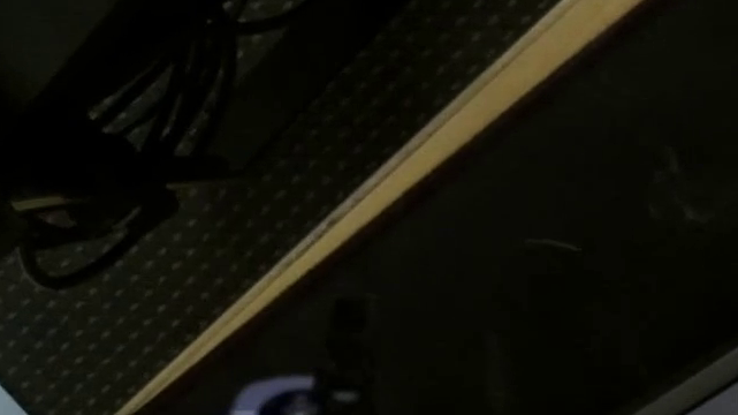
Query: checking depth order, point (x=82, y=319) or point (x=572, y=206) nearer the camera? Answer in JSON.
Result: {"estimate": "point (x=572, y=206)"}
Query: As seen in the photo, which lies farther from the camera: point (x=548, y=311) or point (x=230, y=196)? Answer in JSON.
Result: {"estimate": "point (x=230, y=196)"}
Query: What distance separates point (x=698, y=50) from the camera in meters? Answer in JSON.
Result: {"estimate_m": 0.205}
Query: Quick check: how far is point (x=82, y=319) from point (x=230, y=196) in meters? Answer in JSON.
Result: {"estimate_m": 0.269}
Query: How far away from the viewer does point (x=96, y=400) sit in meters? Answer in JSON.
Result: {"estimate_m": 1.171}
Query: Work out how far point (x=228, y=220) is from the camera's viewpoint. In meters, please. Answer in JSON.
Result: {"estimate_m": 1.094}
Query: need distance point (x=548, y=311) to point (x=572, y=206)
In meters, please. Answer in JSON.
Result: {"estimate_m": 0.029}
Query: If you measured straight from point (x=96, y=400) to point (x=228, y=220) with a ruler, what would you get in meters? Answer in JSON.
Result: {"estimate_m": 0.316}
